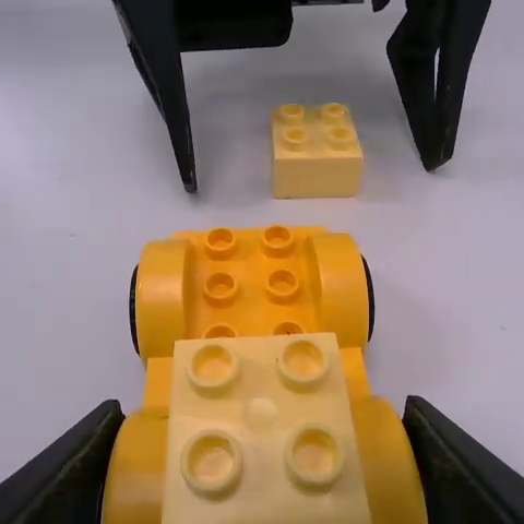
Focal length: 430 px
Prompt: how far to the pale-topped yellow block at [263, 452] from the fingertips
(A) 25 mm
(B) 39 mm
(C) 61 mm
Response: A

